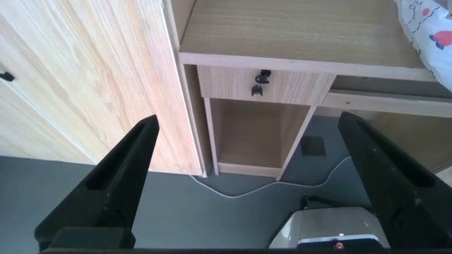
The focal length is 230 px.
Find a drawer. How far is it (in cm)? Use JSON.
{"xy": [300, 88], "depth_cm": 52.0}
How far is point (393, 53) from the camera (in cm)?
45.0
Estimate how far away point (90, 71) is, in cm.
51.6
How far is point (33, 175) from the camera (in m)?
1.075
